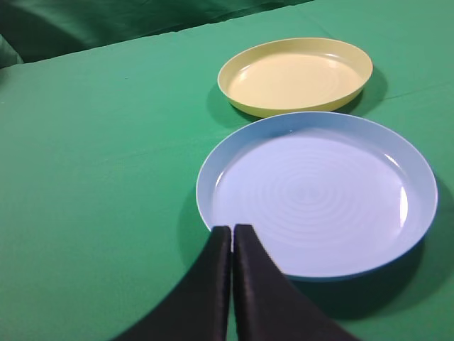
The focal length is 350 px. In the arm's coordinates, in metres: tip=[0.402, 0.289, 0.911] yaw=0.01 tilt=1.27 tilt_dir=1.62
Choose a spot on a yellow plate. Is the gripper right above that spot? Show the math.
Yellow plate: pixel (296, 75)
Going straight down, the gripper lands: below the image
Offset right in the image: about 0.078 m
Offset up in the image: about 0.382 m
Image right, in the arm's axes = (cos(yaw), sin(yaw)) = (cos(0.01), sin(0.01)) = (1.000, 0.010)
Image up, in the arm's axes = (-sin(yaw), cos(yaw)) = (-0.010, 1.000)
Move = offset right * image right + offset up * image up = 0.078 * (1.000, 0.010) + 0.382 * (-0.010, 1.000) = (0.074, 0.383) m
Target = tip + move = (0.402, 0.289) + (0.074, 0.383) = (0.476, 0.672) m
Distance to move = sqrt(0.074^2 + 0.383^2) = 0.390 m
Lined up (within 0.02 m)? 0.390 >= 0.02, so no
